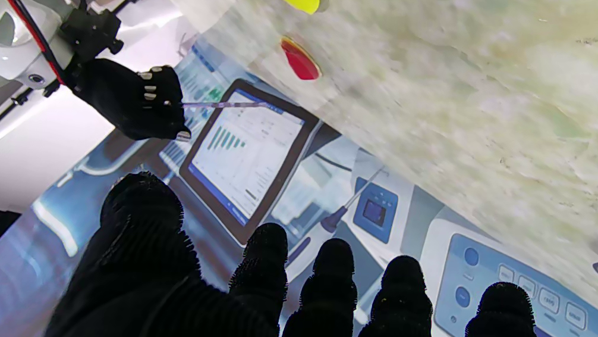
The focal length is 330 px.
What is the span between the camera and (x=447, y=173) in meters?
0.455

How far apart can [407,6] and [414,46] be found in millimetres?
41

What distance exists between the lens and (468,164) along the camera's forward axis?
37.6 cm

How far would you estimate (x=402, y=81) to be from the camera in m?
0.328

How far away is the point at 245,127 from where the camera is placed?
1.003 metres

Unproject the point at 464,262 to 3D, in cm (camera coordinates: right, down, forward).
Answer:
(30.6, 17.4, 58.3)

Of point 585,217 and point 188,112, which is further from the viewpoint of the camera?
point 188,112

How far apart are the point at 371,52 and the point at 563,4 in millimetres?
187

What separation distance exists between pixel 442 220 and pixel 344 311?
23.09 inches

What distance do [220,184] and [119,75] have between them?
59.2 centimetres

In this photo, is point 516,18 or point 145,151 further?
point 145,151

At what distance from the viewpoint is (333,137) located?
84.7 cm

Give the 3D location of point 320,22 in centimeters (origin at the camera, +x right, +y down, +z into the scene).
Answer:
(2.4, -15.5, 35.2)

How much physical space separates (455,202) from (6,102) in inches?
61.78

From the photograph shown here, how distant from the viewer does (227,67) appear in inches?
45.84

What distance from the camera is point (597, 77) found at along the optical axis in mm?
166

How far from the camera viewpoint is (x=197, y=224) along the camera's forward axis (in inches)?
35.33

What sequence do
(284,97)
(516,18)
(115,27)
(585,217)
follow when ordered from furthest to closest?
(284,97) → (115,27) → (585,217) → (516,18)

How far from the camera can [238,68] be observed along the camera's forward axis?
3.760ft

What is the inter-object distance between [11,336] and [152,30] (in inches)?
47.37

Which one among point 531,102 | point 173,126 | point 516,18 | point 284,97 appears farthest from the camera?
point 284,97

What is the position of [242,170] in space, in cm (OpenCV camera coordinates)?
(-15.7, 0.6, 92.4)

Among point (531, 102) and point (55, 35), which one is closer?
point (531, 102)
